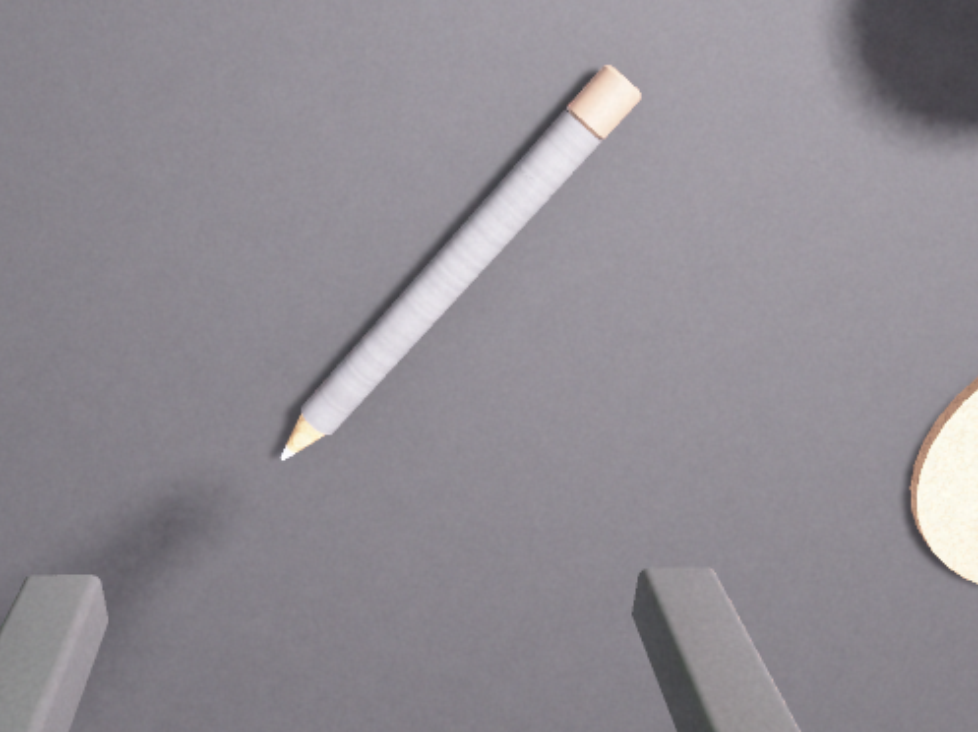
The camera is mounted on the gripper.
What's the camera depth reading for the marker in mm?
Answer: 237
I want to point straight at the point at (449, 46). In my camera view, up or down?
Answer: up
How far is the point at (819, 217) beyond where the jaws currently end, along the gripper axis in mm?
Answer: 139
